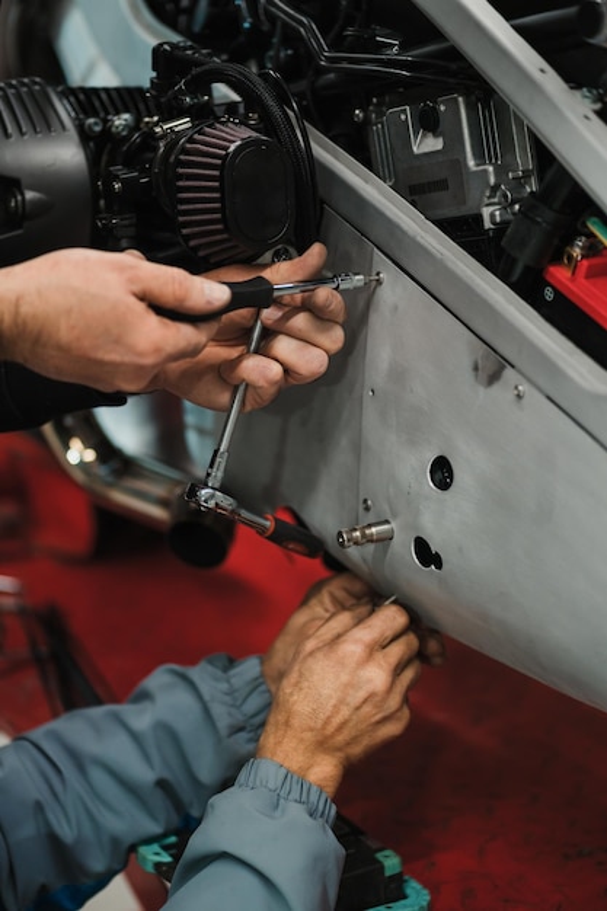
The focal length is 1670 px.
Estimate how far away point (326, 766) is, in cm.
151.0
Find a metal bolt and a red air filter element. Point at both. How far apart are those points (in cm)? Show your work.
Metal bolt: at (366, 534), depth ≈ 150.8 cm
Red air filter element: at (232, 192), depth ≈ 137.4 cm
Offset in the image plane ≈ 31.1 cm
Depth offset = 150.8 − 137.4 = 13.4 cm
Total distance = √(offset in the image plane² + depth offset²) = √(31.1² + 13.4²) = 33.9 cm
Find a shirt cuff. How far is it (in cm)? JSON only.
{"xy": [287, 788], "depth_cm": 147.2}
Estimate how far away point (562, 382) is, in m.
1.311
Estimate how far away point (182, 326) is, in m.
1.305
